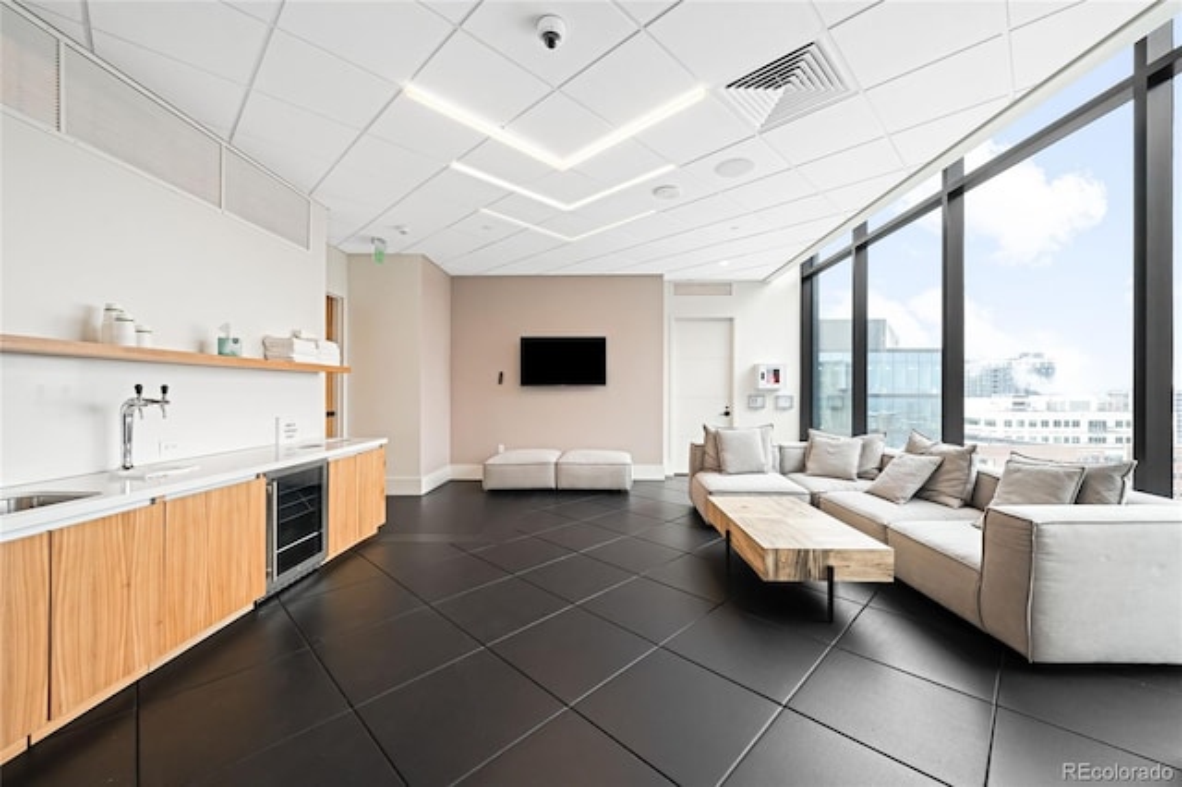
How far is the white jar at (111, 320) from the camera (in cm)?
206.2
